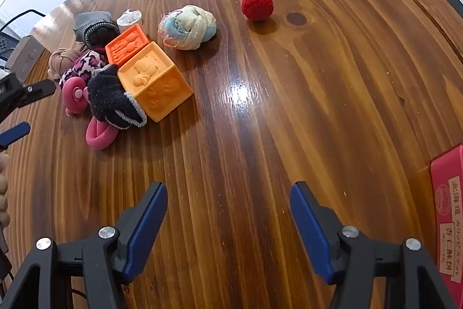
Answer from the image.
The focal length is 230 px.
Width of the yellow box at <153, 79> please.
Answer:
Roughly 4.8cm
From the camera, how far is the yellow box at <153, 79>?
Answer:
Roughly 21.4cm
